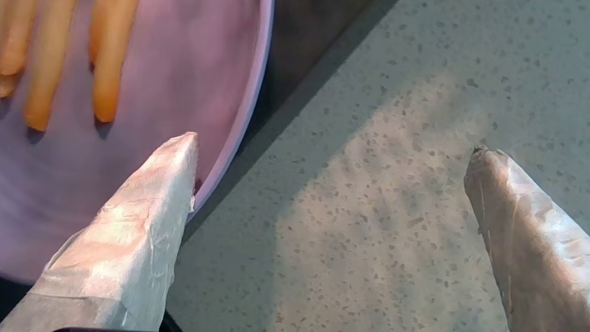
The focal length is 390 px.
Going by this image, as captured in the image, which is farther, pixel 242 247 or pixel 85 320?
pixel 242 247

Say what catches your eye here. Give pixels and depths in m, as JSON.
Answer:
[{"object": "plate", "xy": [163, 77], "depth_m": 0.152}]

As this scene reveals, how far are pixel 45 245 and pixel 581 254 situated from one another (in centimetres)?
18.4

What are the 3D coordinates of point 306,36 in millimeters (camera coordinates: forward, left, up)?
(149, -4, 49)

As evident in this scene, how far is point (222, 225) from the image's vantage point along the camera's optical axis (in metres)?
0.226

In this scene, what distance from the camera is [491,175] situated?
10.2 centimetres

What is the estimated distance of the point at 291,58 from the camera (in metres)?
0.151

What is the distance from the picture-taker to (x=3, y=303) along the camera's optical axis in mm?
195

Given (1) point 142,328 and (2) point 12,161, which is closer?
(1) point 142,328

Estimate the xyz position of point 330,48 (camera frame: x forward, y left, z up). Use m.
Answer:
(0.149, -0.014, 0.045)

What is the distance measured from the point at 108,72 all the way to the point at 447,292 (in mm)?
183

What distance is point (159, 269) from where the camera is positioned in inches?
3.45

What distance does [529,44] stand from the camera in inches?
6.40

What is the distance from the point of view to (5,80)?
17.2 cm

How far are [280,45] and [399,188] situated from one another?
90 mm

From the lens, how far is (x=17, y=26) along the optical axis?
164 mm

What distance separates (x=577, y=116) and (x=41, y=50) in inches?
9.01

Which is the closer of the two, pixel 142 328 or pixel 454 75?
pixel 142 328
